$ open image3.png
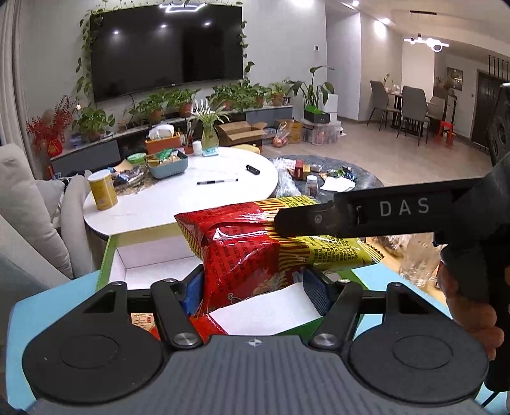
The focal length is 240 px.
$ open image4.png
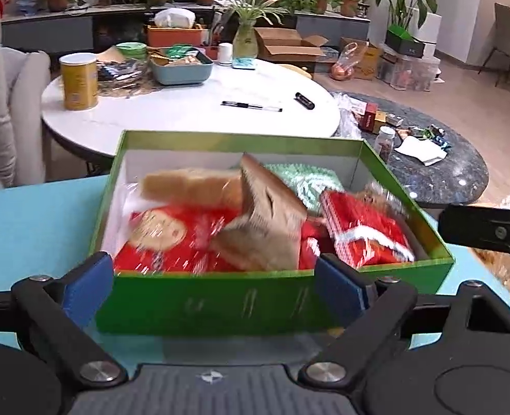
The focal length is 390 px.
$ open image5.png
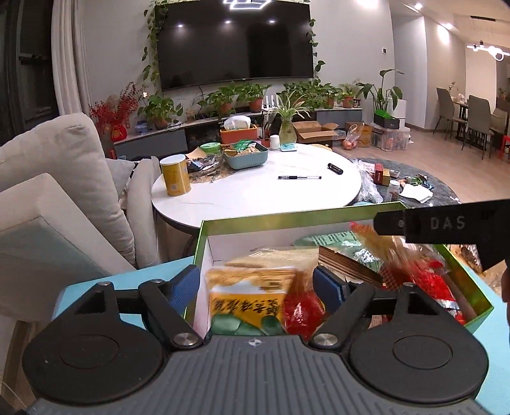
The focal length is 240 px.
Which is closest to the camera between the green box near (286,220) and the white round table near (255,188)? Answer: The green box.
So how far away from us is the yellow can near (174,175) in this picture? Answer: About 28.1 inches.
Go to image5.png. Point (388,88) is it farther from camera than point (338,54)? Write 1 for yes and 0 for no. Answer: 1
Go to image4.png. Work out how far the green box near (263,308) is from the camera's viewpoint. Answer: About 10.5 inches.
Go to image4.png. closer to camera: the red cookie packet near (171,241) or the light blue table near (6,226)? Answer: The red cookie packet.
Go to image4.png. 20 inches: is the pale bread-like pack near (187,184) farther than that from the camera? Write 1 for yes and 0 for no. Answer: 0
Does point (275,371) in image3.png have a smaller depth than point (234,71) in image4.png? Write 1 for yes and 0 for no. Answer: 1
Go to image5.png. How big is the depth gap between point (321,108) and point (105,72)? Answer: About 26.8 inches.
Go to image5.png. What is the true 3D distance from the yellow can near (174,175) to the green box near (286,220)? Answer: About 20.6 inches.
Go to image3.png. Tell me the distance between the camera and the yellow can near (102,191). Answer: About 26.2 inches.
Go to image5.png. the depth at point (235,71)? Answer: About 80.2 inches.
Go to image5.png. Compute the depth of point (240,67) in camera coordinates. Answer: About 79.8 inches.
